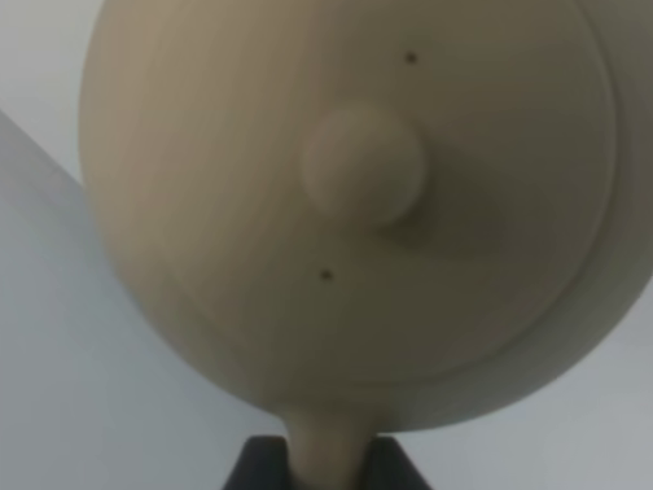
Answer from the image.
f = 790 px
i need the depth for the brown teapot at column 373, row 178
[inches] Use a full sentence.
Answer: Relative to the camera, the brown teapot at column 373, row 178 sits at a depth of 3.2 in.
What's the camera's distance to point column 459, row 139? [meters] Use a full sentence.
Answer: Point column 459, row 139 is at a depth of 0.084 m.
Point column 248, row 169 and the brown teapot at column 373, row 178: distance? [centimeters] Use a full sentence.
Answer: The direct distance between point column 248, row 169 and the brown teapot at column 373, row 178 works out to 1.4 cm.
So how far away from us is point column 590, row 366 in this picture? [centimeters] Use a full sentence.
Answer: The distance from the camera to point column 590, row 366 is 25.7 cm.
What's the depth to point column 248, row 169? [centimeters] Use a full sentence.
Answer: The camera is separated from point column 248, row 169 by 8.5 cm.
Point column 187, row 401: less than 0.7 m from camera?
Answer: Yes.
